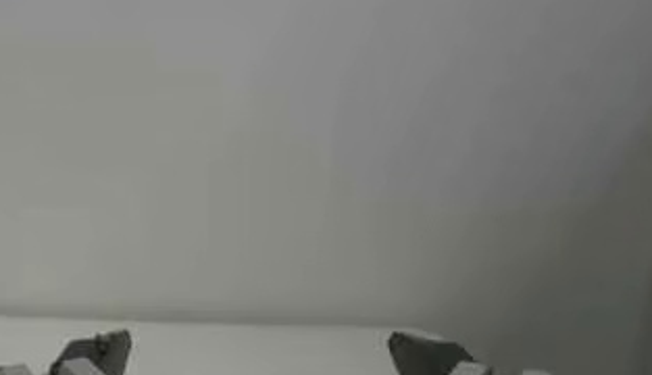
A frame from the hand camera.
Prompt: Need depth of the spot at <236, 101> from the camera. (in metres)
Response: About 0.638 m.

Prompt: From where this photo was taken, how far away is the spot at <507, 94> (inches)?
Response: About 27.1 in.

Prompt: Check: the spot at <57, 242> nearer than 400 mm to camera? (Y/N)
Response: N.

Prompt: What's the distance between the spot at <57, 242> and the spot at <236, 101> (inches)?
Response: About 8.8 in.

